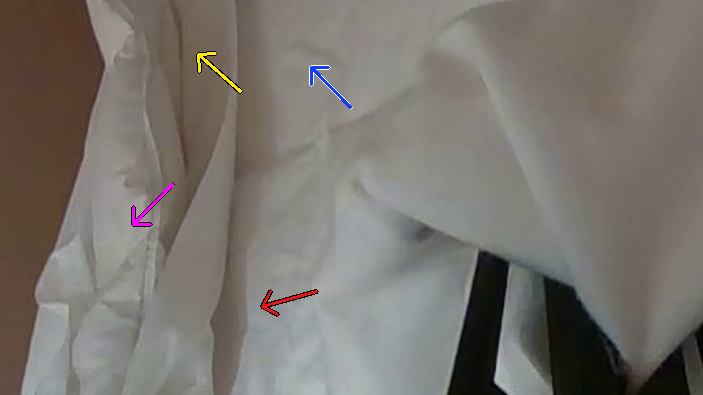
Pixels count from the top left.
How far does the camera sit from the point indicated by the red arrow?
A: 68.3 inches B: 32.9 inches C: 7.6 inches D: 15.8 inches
B
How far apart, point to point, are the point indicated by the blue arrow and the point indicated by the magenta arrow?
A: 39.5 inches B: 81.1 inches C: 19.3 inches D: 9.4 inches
D
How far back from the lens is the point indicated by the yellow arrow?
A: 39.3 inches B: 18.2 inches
A
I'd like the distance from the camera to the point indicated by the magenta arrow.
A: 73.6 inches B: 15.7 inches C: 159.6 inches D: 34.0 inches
D
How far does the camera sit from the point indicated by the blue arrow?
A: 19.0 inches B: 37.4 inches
B
